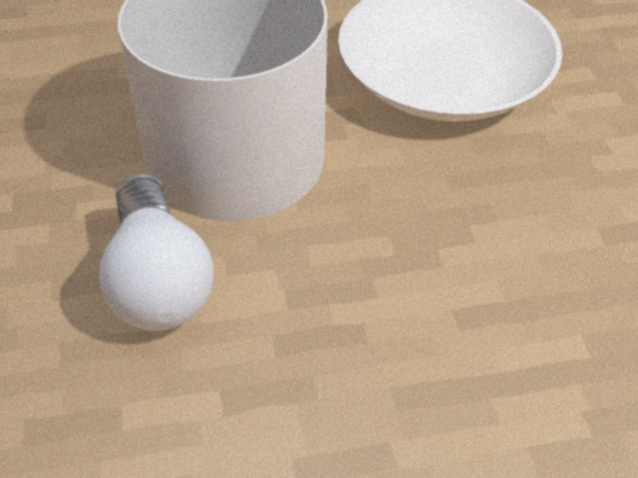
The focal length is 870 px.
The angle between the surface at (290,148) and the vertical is 0°.
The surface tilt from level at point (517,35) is 46°.
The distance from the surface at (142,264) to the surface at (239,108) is 9.0 cm.
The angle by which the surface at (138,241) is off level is 12°.
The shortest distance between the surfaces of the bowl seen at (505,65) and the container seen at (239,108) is 2.7 cm.
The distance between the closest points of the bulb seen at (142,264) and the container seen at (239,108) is 1.0 cm.
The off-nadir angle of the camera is 41°.
